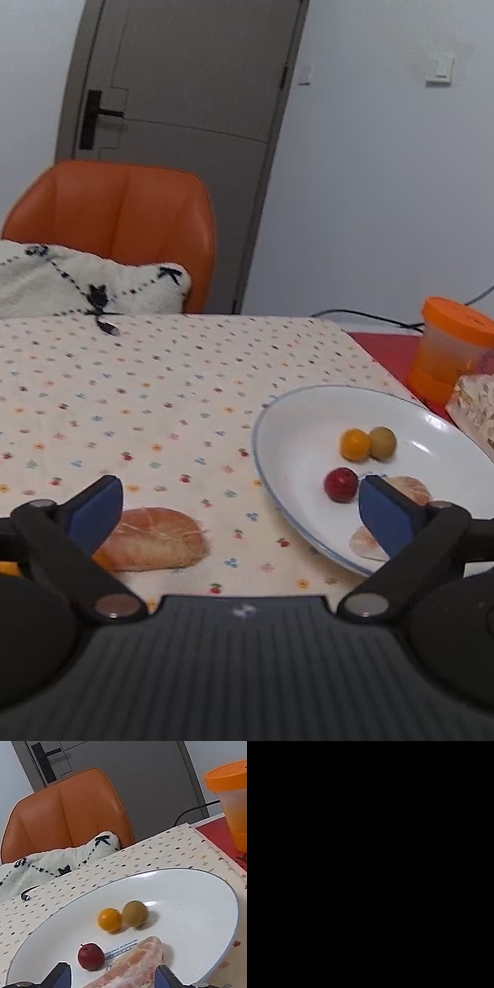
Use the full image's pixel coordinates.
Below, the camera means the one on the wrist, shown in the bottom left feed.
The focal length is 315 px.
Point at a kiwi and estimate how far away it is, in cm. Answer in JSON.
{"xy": [135, 913], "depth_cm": 28.0}
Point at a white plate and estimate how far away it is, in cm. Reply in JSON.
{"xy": [186, 874], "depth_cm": 28.6}
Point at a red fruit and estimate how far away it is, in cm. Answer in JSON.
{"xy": [90, 956], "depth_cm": 26.1}
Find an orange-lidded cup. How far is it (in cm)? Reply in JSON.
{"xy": [245, 803], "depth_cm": 32.0}
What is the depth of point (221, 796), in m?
0.341
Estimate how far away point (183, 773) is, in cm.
160.2
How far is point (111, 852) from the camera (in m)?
0.805
